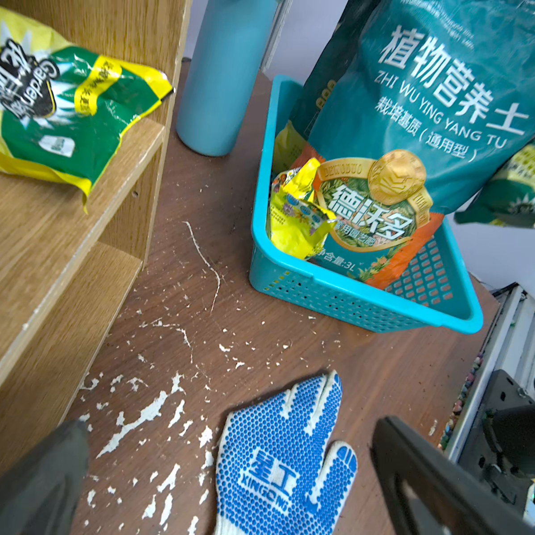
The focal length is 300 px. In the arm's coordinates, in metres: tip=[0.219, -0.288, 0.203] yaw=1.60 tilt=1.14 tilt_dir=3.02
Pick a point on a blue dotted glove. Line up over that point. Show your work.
Blue dotted glove: pixel (282, 489)
Where the gripper would land: (147, 477)
Gap right in the image ≈ 0.115 m
Gap up in the image ≈ -0.006 m
Image right, in the arm's axes = (cos(yaw), sin(yaw)) = (cos(1.60), sin(1.60)) = (-0.029, 1.000)
Image up, in the arm's axes = (-sin(yaw), cos(yaw)) = (-1.000, -0.029)
Move = gap right × image right + gap up × image up = 0.115 × (-0.029, 1.000) + (-0.006) × (-1.000, -0.029) = (0.003, 0.115) m
Target = tip + move = (0.219, -0.288) + (0.003, 0.115) = (0.222, -0.173) m
Length of the move = √(0.003² + 0.115²) = 0.115 m
Lined up already (within 0.02 m)? 0.115 ≥ 0.02, so no
